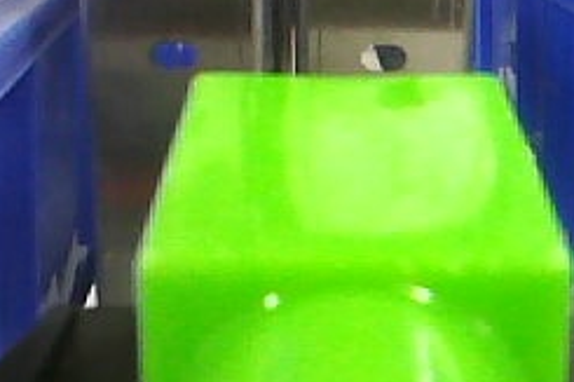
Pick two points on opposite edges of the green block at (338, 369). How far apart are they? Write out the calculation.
Real size ≈ 3.2 cm
Edges: (144, 369), (565, 369)
Apparent size = 565 − 144 = 421 px
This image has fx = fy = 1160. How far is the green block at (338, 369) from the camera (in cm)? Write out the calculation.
Distance = focal length × real size ÷ apparent size = 1160 × 3.2 ÷ 421 = 8.8 cm
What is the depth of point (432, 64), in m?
0.38
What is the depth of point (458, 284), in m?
0.09
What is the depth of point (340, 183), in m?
0.10
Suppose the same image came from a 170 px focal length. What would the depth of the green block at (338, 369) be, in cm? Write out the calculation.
Distance = focal length × real size ÷ apparent size = 170 × 3.2 ÷ 421 = 1.3 cm
